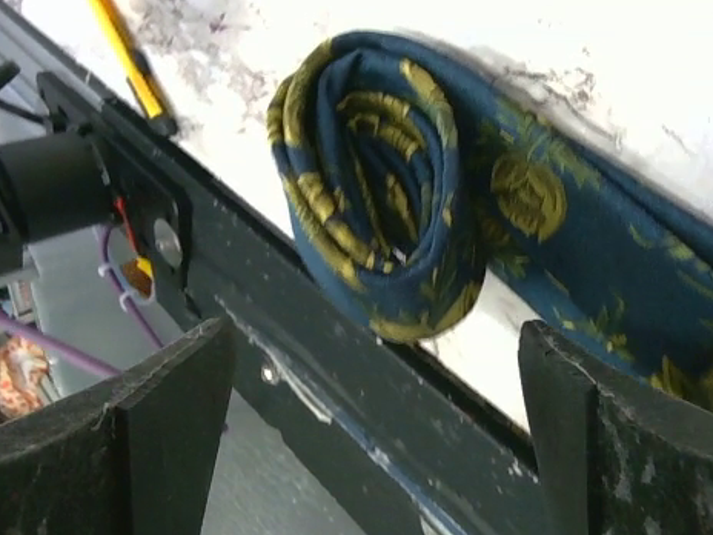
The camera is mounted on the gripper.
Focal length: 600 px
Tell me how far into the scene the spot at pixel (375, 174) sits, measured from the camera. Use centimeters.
17.1 cm, roughly.
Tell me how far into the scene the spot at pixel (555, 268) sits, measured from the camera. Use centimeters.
15.9 cm, roughly.
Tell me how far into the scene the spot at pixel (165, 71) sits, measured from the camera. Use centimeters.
30.8 cm, roughly.
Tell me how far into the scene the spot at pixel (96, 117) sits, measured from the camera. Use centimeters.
39.5 cm, roughly.
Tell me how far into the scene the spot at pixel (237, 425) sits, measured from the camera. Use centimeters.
40.0 cm, roughly.
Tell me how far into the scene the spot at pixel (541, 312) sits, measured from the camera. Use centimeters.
17.3 cm, roughly.
